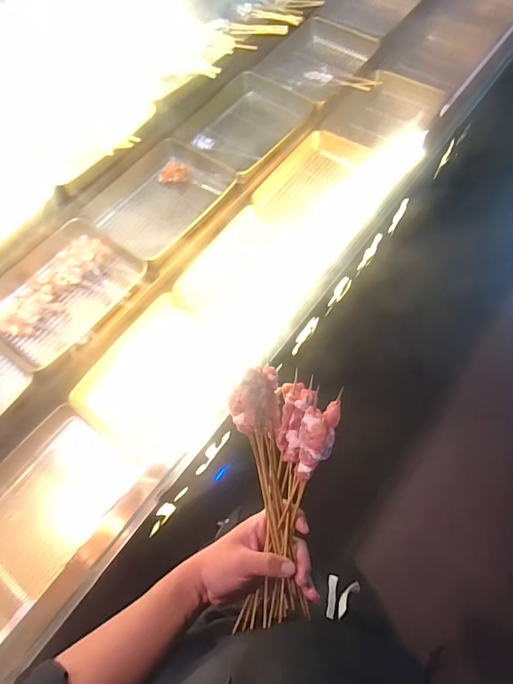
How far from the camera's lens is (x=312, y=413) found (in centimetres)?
42.3

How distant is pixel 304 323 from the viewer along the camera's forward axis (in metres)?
0.929

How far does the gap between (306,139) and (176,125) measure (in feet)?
1.339

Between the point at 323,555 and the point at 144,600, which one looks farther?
the point at 323,555

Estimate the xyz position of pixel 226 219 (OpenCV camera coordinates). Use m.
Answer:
(-0.082, -0.338, 1.089)

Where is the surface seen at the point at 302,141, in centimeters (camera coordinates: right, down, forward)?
(14.7, -63.6, 124.7)

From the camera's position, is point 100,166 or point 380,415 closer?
point 100,166

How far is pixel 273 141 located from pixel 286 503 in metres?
1.042

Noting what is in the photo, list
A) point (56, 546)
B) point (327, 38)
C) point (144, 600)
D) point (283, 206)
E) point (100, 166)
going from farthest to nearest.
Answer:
point (327, 38), point (283, 206), point (100, 166), point (56, 546), point (144, 600)

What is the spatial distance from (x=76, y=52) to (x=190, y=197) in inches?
53.89

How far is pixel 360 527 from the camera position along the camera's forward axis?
152.3cm

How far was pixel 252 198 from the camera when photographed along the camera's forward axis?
114.2cm

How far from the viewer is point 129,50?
1954mm

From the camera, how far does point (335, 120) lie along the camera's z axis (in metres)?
1.246

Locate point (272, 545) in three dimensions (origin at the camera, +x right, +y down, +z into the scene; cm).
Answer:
(1.8, 23.3, 45.1)

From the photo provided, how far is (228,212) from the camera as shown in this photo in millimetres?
1093

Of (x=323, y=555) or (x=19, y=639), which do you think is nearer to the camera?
(x=19, y=639)

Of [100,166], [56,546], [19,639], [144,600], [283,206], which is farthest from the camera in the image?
[283,206]

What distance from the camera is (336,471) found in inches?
63.04

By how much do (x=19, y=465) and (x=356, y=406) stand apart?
47.98 inches

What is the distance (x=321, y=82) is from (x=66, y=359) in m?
1.137

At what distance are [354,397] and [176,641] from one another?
52.67 inches

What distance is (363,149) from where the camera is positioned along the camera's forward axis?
1.300 m
